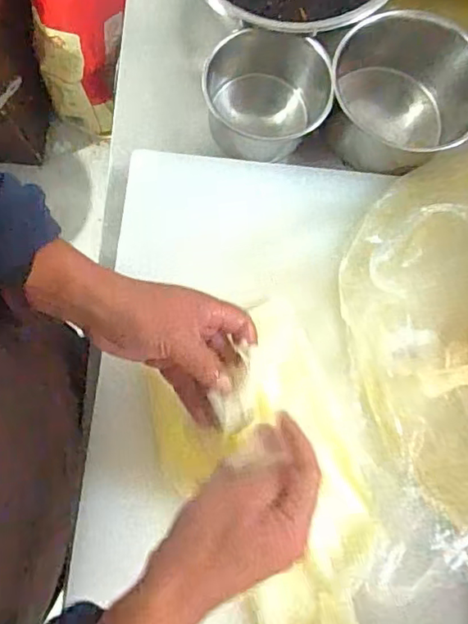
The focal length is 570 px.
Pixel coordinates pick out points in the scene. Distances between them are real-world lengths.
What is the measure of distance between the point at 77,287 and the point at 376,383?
31.3 cm

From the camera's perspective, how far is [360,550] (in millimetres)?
580

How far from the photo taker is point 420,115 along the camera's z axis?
26.24 inches

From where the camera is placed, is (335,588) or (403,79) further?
(403,79)

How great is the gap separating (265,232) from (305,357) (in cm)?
13.8

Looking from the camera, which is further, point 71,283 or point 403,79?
point 403,79

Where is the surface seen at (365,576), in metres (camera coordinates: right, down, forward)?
(0.109, 0.219, 0.574)

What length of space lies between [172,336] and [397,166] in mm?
368

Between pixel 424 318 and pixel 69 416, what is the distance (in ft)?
1.148

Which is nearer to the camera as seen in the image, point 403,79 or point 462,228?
point 462,228

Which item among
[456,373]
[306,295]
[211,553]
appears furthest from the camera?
[306,295]

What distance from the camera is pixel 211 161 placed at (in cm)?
62.6

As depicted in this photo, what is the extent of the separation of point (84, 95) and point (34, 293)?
1.024 metres

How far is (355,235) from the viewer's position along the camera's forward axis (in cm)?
62.6

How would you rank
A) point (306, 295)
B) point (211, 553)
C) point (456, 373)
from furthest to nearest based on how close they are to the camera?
point (306, 295)
point (456, 373)
point (211, 553)

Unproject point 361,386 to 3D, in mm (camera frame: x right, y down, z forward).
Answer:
(116, 62, 583)

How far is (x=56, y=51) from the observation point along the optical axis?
1.133 metres

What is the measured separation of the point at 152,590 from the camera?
382 millimetres

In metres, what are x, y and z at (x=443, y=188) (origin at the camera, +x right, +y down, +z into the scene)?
(0.221, -0.137, 0.623)

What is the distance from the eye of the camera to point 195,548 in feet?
1.283

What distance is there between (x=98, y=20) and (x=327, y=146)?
69.3 cm

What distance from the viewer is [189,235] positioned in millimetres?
617

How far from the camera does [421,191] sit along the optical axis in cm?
62.7
